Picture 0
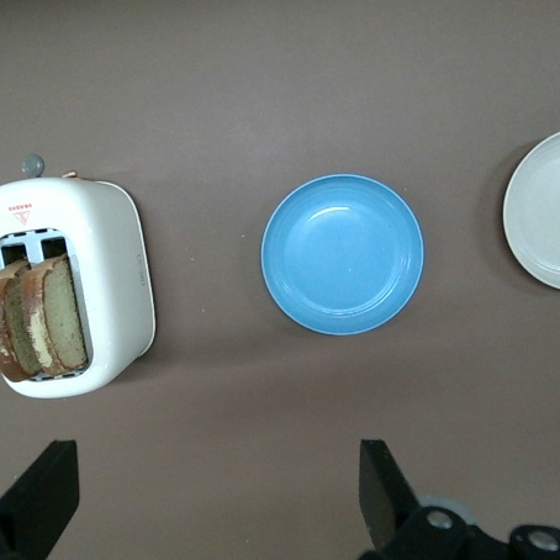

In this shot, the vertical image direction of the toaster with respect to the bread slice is up.
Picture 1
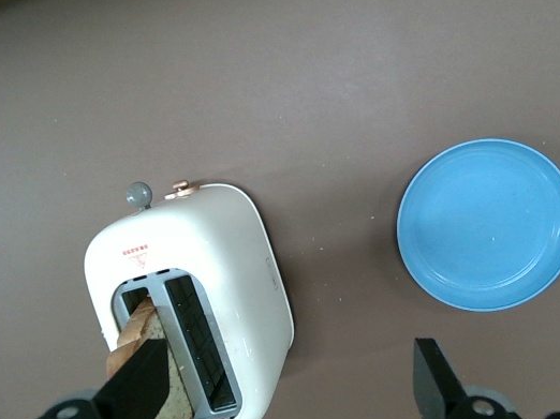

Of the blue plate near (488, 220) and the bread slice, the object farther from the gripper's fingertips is the blue plate.
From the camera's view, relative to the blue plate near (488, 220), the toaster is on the left.
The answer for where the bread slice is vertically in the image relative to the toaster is down.
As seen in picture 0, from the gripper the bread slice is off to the left.
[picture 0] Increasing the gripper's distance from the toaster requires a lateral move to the right.
